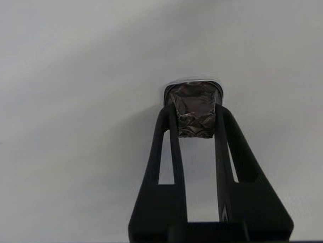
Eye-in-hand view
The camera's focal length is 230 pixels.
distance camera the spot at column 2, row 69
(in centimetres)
Approximately 13.8 cm.
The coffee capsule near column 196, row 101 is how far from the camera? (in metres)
Approximately 0.107 m.
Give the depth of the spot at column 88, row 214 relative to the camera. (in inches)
Approximately 7.1 in.
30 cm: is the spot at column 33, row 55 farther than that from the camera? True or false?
False.
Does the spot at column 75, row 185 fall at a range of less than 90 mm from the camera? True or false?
False.
